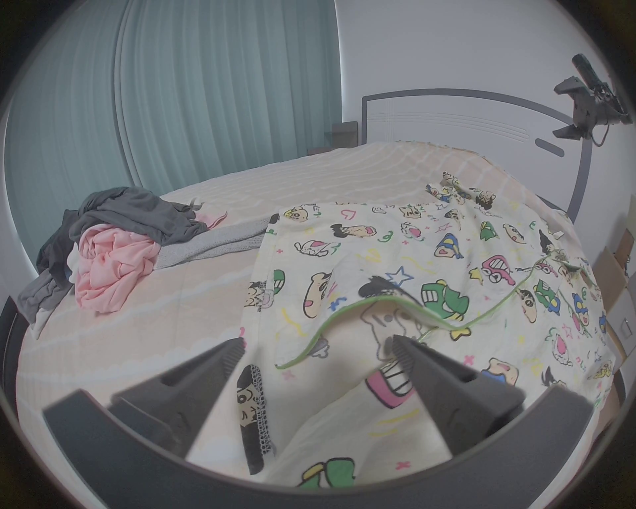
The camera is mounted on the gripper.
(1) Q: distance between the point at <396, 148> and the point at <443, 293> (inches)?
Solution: approx. 30.3in
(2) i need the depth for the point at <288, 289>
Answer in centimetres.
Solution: approx. 15.8cm
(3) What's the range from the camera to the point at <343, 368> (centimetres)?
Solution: approx. 9.3cm
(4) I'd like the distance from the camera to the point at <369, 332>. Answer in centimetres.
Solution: approx. 10.8cm
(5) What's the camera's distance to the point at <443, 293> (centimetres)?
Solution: approx. 12.1cm
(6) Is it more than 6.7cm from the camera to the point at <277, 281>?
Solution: yes
